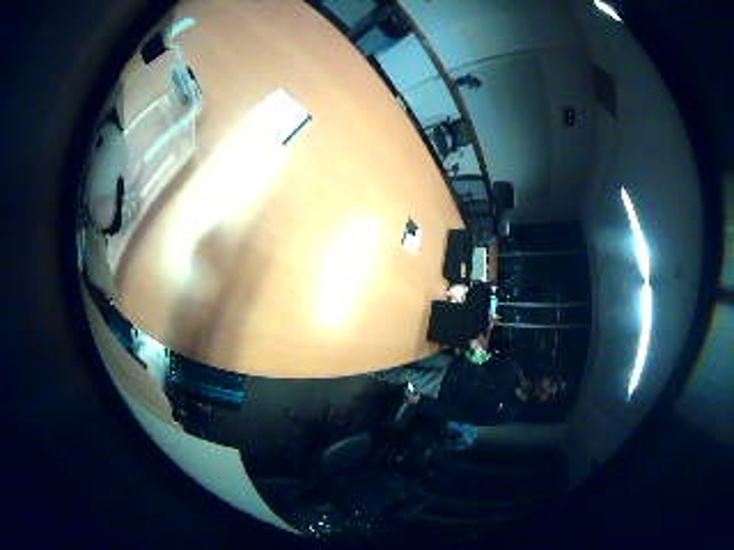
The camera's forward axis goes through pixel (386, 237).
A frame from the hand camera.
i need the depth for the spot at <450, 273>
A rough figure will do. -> 121 cm.
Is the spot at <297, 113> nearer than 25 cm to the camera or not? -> No.
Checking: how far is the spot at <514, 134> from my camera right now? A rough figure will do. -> 213 cm.
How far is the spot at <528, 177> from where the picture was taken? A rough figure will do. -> 270 cm.
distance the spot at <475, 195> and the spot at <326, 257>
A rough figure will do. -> 383 cm.
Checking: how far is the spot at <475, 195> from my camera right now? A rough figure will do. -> 356 cm.
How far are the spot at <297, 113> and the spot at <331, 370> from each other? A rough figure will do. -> 89 cm.
